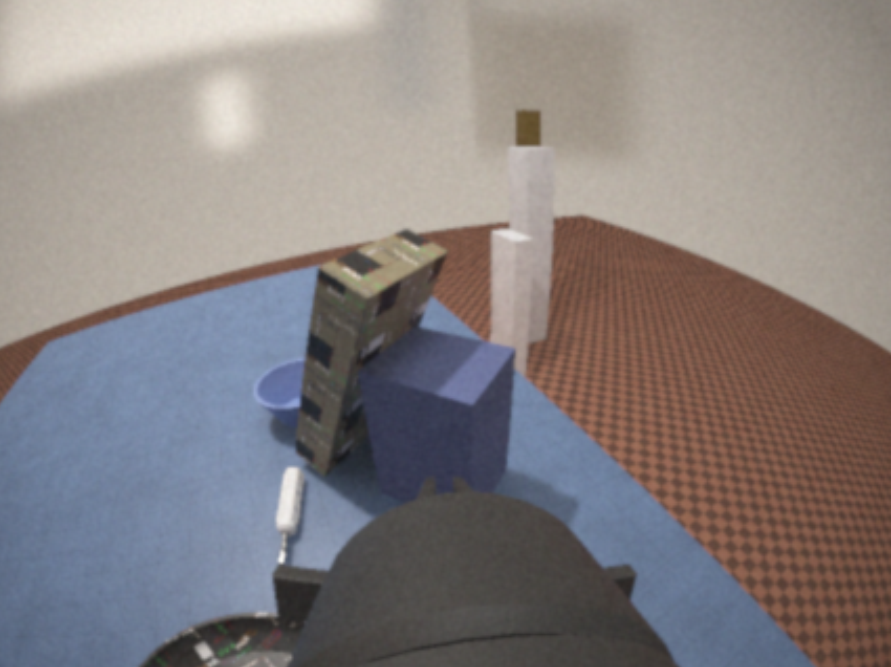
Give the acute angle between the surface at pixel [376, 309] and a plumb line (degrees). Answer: Approximately 23°.
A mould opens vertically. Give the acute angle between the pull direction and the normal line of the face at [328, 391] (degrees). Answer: Approximately 90°.
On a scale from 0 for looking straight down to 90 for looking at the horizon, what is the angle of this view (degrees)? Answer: Approximately 62°.
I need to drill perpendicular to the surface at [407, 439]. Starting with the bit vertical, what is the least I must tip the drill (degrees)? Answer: Approximately 90°.
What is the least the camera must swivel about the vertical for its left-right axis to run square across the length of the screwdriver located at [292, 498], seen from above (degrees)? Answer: Approximately 8°.
